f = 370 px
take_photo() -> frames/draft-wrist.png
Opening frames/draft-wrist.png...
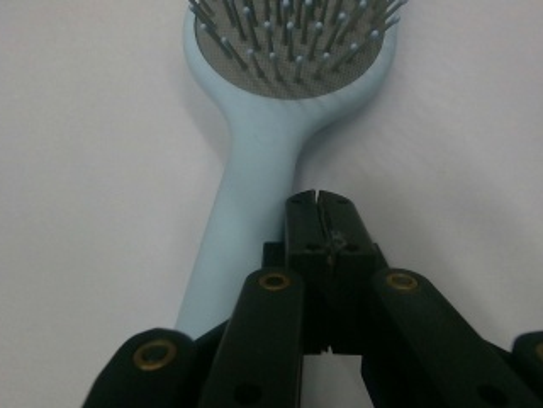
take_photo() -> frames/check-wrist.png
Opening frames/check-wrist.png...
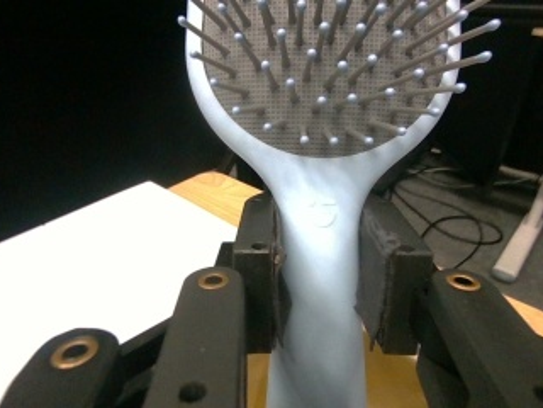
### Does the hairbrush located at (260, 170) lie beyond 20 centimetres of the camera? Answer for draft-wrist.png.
no

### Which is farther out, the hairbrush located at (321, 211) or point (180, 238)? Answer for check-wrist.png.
point (180, 238)

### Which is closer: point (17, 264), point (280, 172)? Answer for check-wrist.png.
point (280, 172)

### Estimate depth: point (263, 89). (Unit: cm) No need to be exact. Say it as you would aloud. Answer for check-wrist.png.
eight centimetres

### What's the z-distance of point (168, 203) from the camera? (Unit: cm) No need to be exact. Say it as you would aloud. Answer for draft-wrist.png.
twelve centimetres

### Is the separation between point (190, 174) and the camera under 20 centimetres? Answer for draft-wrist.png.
yes

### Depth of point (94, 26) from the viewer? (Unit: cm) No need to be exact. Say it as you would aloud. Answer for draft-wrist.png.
fourteen centimetres

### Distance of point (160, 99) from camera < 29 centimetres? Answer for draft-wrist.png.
yes

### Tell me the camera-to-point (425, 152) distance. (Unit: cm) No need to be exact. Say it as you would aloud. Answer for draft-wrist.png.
thirteen centimetres

